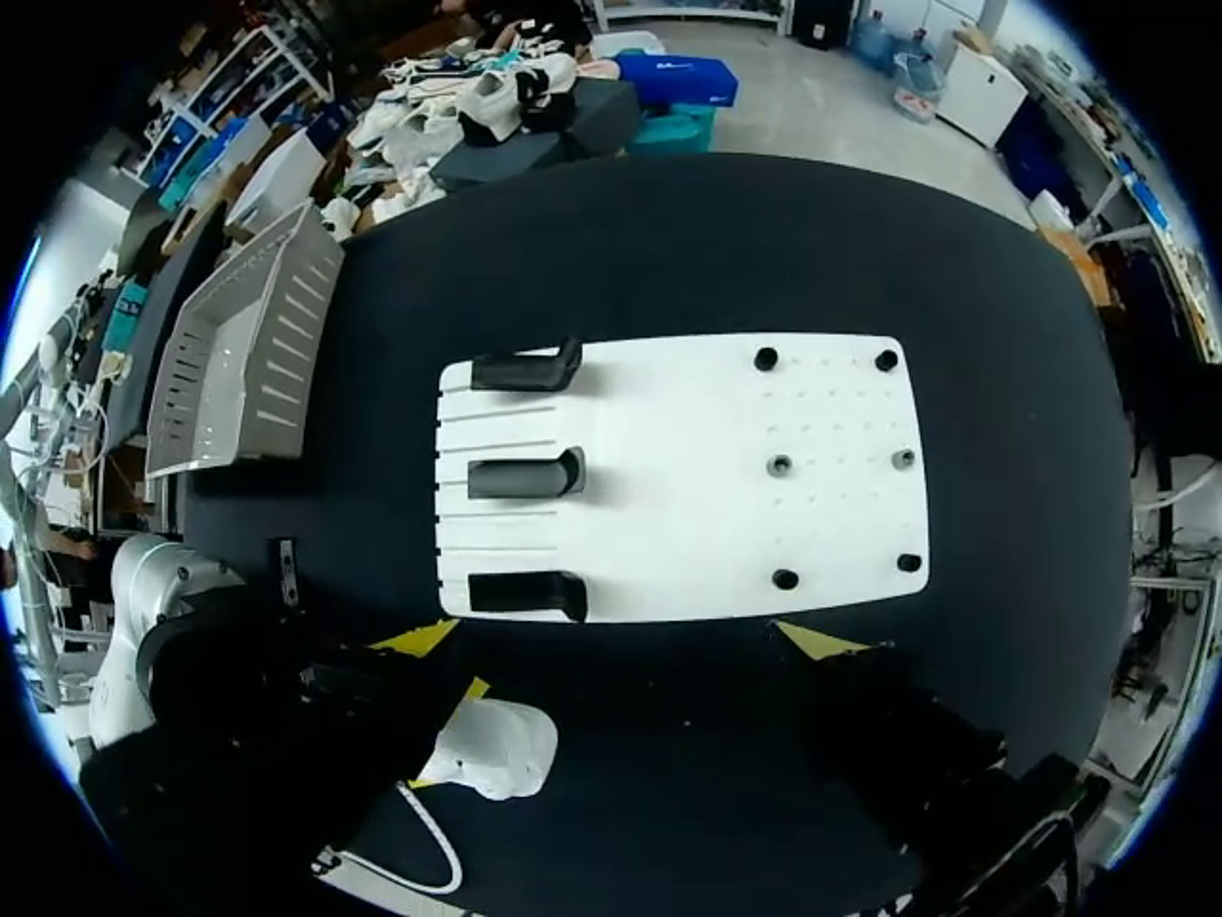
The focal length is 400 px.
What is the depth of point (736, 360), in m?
0.214
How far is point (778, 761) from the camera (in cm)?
19.5
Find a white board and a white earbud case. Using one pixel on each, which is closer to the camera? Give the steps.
White board: at (764, 518), depth ≈ 20.4 cm
White earbud case: at (491, 747), depth ≈ 9.5 cm
Comparison: 9.5 < 20.4
Closer to the camera: white earbud case
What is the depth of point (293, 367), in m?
0.246
